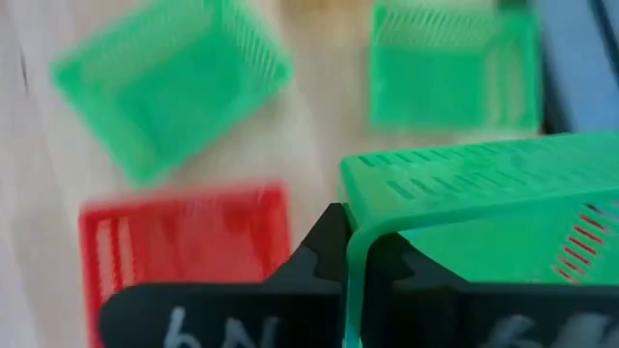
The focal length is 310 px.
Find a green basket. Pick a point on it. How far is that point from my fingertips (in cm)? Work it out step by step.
Where the fingertips would meet: at (339, 227), depth ~ 10.9 cm
Green basket: at (172, 75), depth ~ 29.5 cm
Ahead = object depth - fingertip depth = 29.5 - 10.9 = 18.6 cm
Right of the fingertips ~ -14.0 cm
Down from the fingertips ~ -11.2 cm
Straight-line distance = sqrt(ahead**2 + right**2 + down**2) = sqrt(18.6**2 + (-14.0)**2 + (-11.2)**2) = 25.8 cm
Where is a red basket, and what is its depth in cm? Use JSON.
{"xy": [207, 236], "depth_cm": 28.2}
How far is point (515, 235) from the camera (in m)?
0.15
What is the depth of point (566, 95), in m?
0.32
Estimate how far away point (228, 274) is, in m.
0.28
